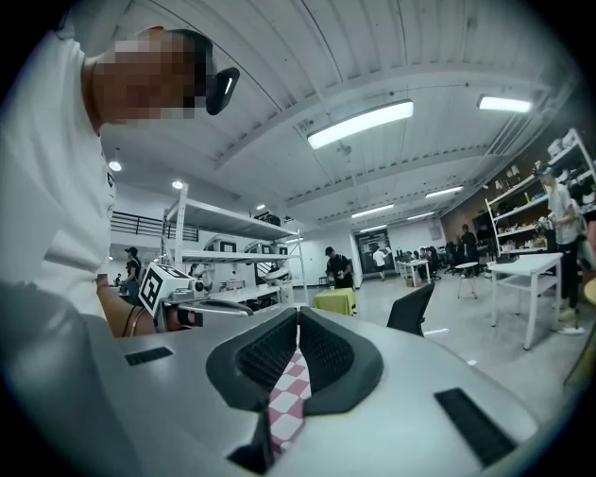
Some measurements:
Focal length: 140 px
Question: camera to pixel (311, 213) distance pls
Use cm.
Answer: 455.5 cm

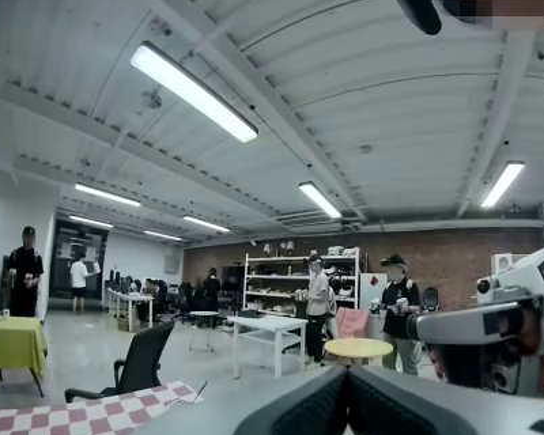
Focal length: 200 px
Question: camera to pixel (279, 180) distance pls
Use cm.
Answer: 358.8 cm

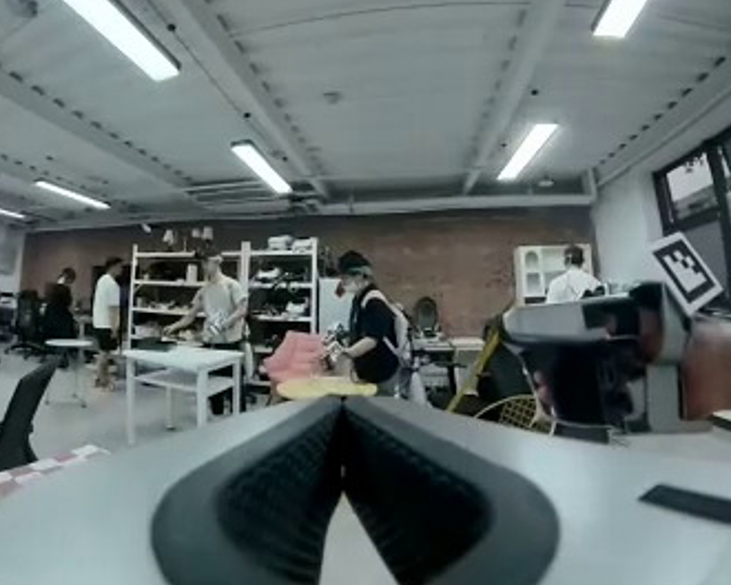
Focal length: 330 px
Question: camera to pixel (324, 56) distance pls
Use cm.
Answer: 196.6 cm

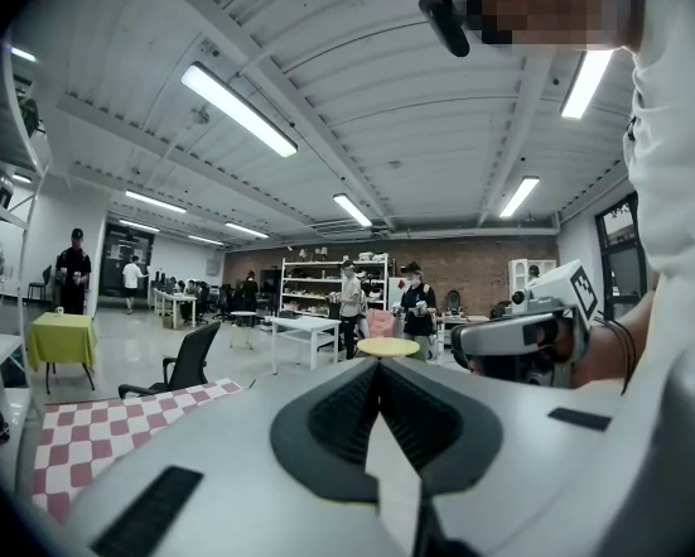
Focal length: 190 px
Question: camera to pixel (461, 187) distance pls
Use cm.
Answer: 254.3 cm

